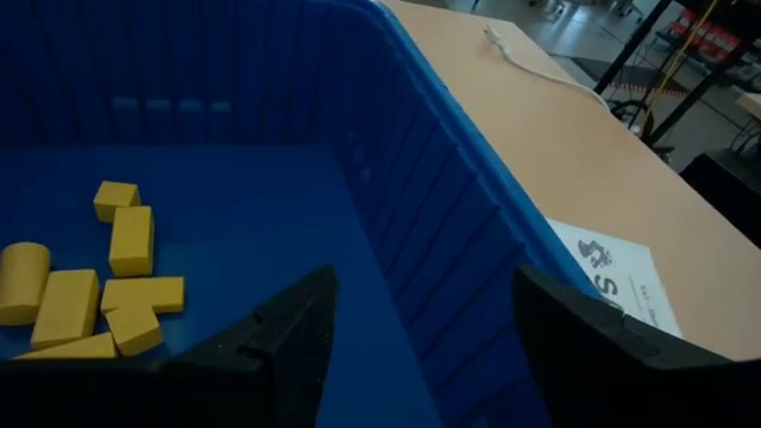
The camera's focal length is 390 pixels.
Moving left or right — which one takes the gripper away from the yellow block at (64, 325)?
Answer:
right
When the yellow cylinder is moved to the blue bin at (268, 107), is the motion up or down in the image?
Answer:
up
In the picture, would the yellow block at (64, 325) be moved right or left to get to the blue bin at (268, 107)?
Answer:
right
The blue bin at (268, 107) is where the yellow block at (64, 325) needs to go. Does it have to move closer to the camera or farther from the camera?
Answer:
farther
